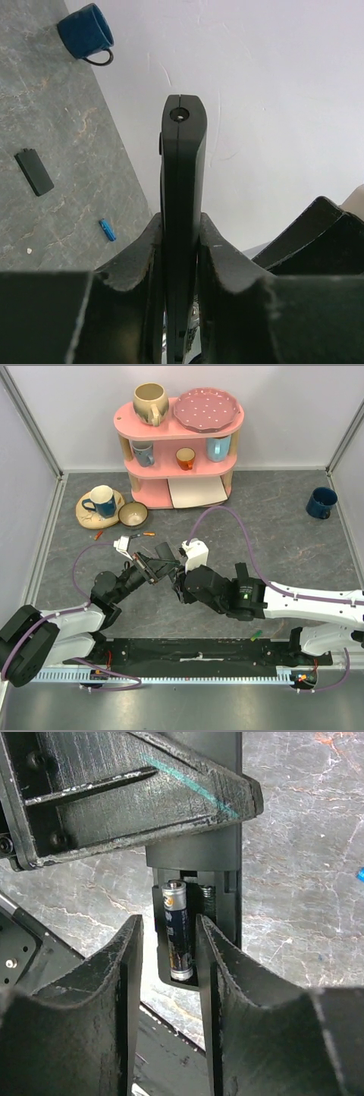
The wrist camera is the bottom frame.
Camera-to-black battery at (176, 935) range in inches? 5.6 inches
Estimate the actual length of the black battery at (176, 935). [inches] 1.7 inches
